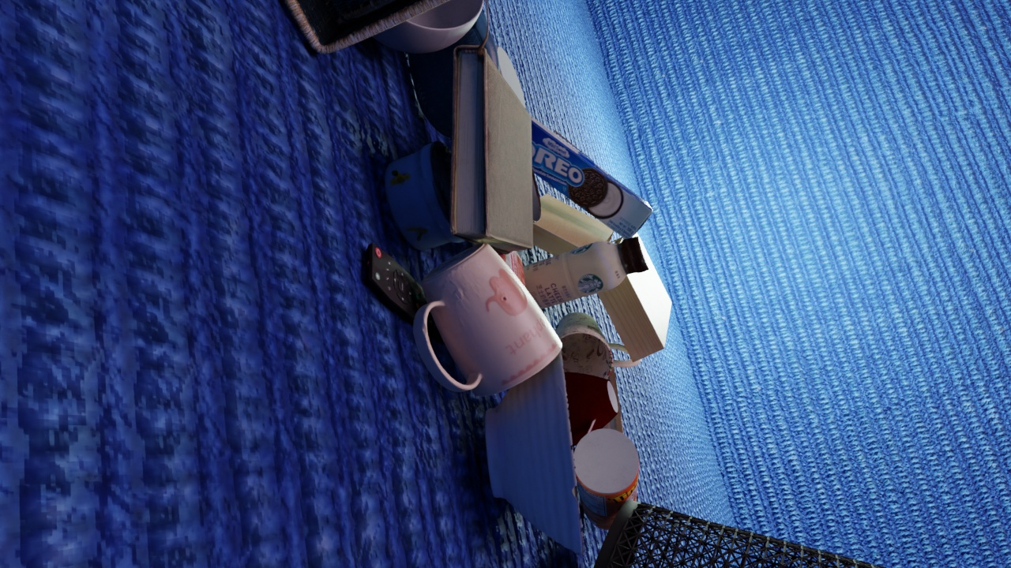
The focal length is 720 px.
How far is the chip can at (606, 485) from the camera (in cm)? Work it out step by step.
Edges: (593, 430), (607, 529)
Actual size across the view ≈ 10.7 cm
Apparent size = √((607 − 593)² + (529 − 430)²) = 100 px
Depth = focal length × actual size ÷ apparent size = 720 × 10.7 ÷ 100 = 77.0 cm
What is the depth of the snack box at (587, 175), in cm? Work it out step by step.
Edges: (531, 134), (646, 221)
Actual size across the view ≈ 19.7 cm
Apparent size = √((646 − 531)² + (221 − 134)²) = 144 px
Depth = focal length × actual size ÷ apparent size = 720 × 19.7 ÷ 144 = 98.5 cm
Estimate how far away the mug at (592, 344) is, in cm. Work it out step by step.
Edges: (563, 361), (639, 362)
Actual size across the view ≈ 9.8 cm
Apparent size = √((639 − 563)² + (362 − 361)²) = 76 px
Depth = focal length × actual size ÷ apparent size = 720 × 9.8 ÷ 76 = 92.8 cm
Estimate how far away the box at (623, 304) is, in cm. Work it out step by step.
Edges: (542, 196), (666, 343)
Actual size across the view ≈ 26.3 cm
Apparent size = √((666 − 542)² + (343 − 196)²) = 192 px
Depth = focal length × actual size ÷ apparent size = 720 × 26.3 ÷ 192 = 98.6 cm
